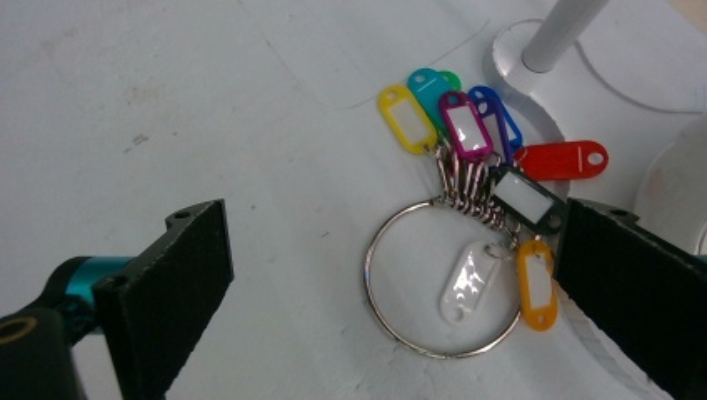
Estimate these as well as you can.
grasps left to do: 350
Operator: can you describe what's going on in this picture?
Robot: a gripper with two black fingers is over a white, slightly marked surface. a big metal ring with a bunch of colourful plastic tags lies on it, towards the right. behind the tags there's a white post on a clear round base.
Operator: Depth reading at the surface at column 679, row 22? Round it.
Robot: 24 cm
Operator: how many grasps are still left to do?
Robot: there are 350 grasps left to do.
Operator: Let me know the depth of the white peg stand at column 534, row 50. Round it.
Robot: 21 cm
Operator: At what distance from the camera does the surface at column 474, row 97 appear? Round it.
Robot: 21 cm
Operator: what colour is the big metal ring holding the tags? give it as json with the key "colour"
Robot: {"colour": "silver"}
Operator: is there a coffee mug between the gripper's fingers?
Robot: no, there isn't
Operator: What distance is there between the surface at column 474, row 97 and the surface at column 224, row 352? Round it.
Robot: 20 cm
